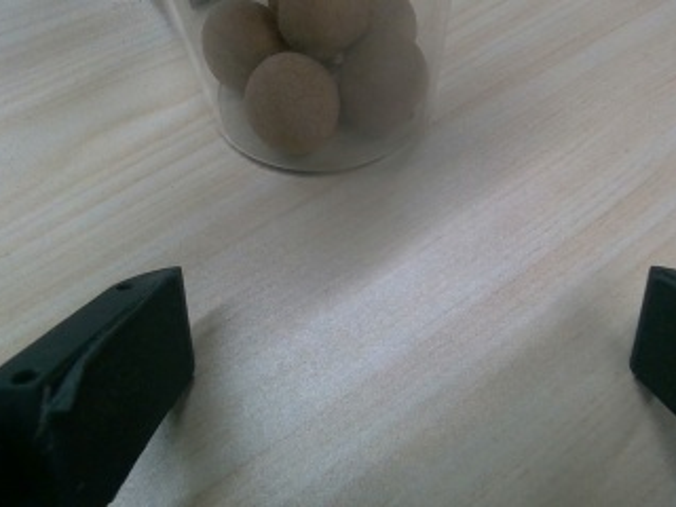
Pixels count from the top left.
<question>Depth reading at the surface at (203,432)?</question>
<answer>9.6 centimetres</answer>
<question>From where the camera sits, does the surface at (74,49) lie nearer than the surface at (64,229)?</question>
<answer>no</answer>
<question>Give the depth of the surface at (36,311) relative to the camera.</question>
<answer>11.0 centimetres</answer>
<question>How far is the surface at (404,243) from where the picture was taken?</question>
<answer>11.2 centimetres</answer>
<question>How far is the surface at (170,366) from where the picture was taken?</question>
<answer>8.0 centimetres</answer>
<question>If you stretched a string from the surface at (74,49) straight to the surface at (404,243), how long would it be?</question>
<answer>12.2 centimetres</answer>
